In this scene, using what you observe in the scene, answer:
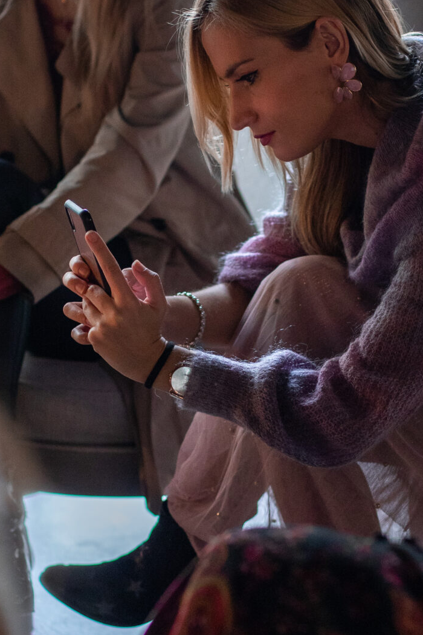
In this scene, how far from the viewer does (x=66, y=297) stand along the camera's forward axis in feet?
6.99

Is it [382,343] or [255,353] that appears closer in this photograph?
[382,343]

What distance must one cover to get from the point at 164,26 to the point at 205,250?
0.36m

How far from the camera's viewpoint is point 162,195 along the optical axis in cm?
218

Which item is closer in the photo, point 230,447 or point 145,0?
point 230,447

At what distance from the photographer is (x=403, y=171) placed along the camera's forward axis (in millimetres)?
1520

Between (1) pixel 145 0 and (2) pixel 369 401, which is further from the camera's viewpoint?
(1) pixel 145 0

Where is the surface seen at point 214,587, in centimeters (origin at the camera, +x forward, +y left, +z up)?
(96, 0, -19)

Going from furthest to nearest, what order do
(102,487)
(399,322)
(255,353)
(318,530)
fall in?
(102,487) → (255,353) → (399,322) → (318,530)

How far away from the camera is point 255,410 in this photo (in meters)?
1.55

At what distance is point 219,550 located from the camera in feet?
3.18

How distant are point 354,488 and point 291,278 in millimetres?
271

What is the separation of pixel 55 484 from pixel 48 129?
1.92ft

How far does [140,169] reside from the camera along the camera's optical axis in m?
2.10

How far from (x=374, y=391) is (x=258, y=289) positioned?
1.12 feet

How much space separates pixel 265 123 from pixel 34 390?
654 mm

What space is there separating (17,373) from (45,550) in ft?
1.85

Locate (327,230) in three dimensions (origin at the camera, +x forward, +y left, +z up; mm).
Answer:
(1744, -148, 110)

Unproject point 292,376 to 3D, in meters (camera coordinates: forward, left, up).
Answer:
(1.56, -0.09, -0.07)

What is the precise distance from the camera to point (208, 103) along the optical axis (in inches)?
67.3

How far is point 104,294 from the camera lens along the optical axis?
1638 mm

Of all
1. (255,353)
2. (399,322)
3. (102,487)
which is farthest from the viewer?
(102,487)

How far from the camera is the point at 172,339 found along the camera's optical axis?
1.86 metres
